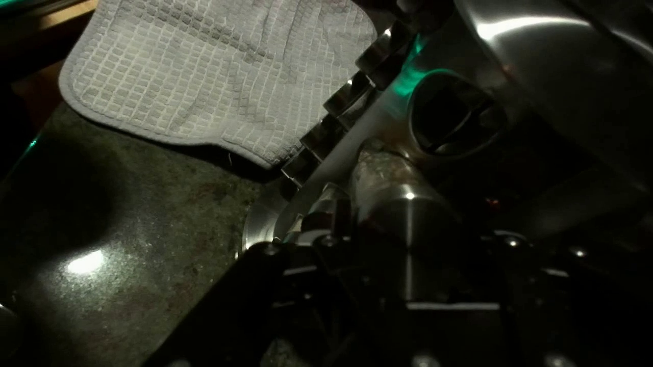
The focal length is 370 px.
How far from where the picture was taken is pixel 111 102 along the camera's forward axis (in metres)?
0.422

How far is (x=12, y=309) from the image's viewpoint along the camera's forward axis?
311 millimetres

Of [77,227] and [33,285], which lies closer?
[33,285]

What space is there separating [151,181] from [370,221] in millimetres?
339

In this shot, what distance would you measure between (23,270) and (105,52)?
0.866ft

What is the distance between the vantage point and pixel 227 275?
0.106 metres

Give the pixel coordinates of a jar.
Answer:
(385, 171)

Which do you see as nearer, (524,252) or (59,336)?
(524,252)

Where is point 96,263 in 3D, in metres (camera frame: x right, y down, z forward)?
(-0.217, 0.073, 0.349)

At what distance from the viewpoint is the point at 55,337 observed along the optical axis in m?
0.313

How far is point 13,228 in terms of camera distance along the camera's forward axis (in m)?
0.336

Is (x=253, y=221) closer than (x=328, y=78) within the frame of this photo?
Yes

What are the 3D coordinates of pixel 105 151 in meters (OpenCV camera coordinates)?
(-0.239, -0.036, 0.400)

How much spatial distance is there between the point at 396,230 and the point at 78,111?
408mm

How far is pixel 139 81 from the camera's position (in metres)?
0.448

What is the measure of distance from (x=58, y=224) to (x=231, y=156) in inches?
7.33

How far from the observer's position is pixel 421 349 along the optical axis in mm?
72

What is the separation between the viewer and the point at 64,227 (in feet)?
1.154
